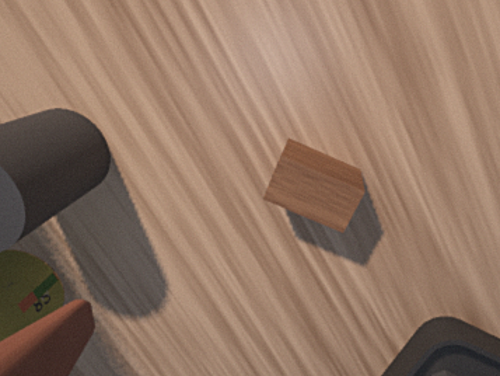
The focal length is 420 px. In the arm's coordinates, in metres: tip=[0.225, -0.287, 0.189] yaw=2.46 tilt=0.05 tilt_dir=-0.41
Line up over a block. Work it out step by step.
Block: at (315, 185)
Spot straight below the gripper: (330, 146)
Offset right in the image ≈ -0.006 m
Offset up in the image ≈ -0.010 m
Image right, in the arm's axes = (cos(yaw), sin(yaw)) = (cos(2.46), sin(2.46)) = (-0.777, 0.630)
Image up, in the arm's axes = (-sin(yaw), cos(yaw)) = (-0.630, -0.777)
Move = offset right × image right + offset up × image up = -0.006 × (-0.777, 0.630) + (-0.010) × (-0.630, -0.777) = (0.011, 0.004) m
New position = tip + move = (0.225, -0.287) + (0.011, 0.004) = (0.236, -0.283) m
Length of the move = √(0.011² + 0.004²) = 0.012 m
Already lined up (within 0.02 m)? 0.012 < 0.02, so yes
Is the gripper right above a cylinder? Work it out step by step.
Cylinder: at (20, 177)
Spot straight below the gripper: (330, 146)
Offset right in the image ≈ -0.121 m
Offset up in the image ≈ 0.002 m
Image right, in the arm's axes = (cos(yaw), sin(yaw)) = (cos(2.46), sin(2.46)) = (-0.777, 0.630)
Image up, in the arm's axes = (-sin(yaw), cos(yaw)) = (-0.630, -0.777)
Move = offset right × image right + offset up × image up = -0.121 × (-0.777, 0.630) + 0.002 × (-0.630, -0.777) = (0.093, -0.078) m
New position = tip + move = (0.225, -0.287) + (0.093, -0.078) = (0.318, -0.365) m
Length of the move = √(0.093² + (-0.078)²) = 0.121 m
Lined up (within 0.02 m)? 0.121 ≥ 0.02, so no
